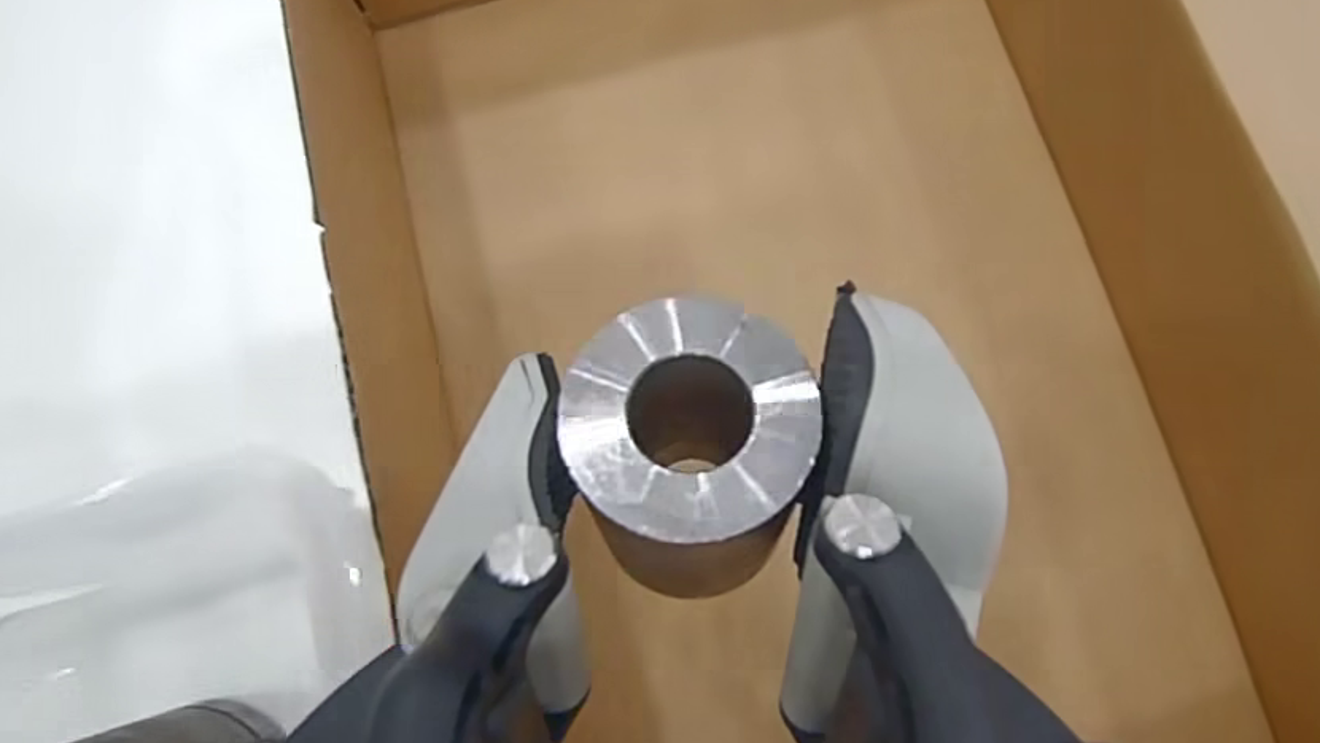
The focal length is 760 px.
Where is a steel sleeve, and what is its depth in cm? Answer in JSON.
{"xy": [614, 451], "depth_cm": 10.6}
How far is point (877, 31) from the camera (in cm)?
24.9
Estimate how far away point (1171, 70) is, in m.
0.186
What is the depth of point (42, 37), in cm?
25.2
